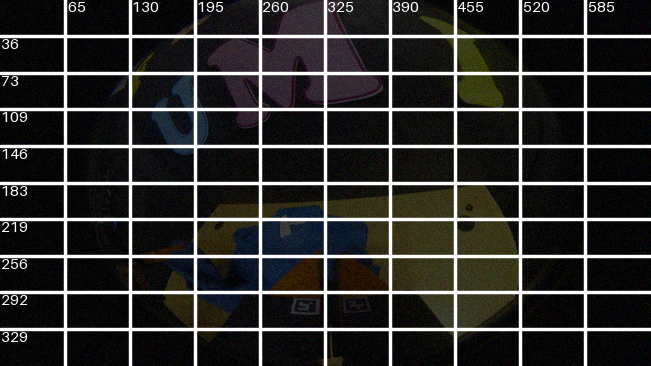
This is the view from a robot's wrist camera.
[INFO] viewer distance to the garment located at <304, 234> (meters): 0.41
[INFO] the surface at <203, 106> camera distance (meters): 0.32
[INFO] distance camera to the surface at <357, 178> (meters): 0.43
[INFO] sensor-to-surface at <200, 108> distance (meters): 0.32
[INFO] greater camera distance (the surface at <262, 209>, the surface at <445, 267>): surface at <262, 209>
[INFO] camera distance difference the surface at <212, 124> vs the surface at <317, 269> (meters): 0.26
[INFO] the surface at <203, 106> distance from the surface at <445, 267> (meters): 0.73
